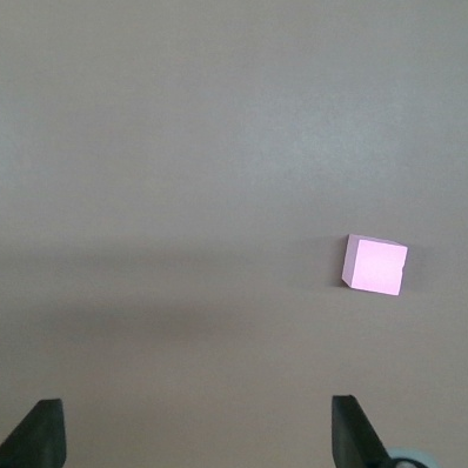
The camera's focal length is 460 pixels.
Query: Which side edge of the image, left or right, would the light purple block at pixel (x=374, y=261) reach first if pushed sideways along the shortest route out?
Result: right
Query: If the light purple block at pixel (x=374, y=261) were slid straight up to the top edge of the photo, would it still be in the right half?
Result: yes
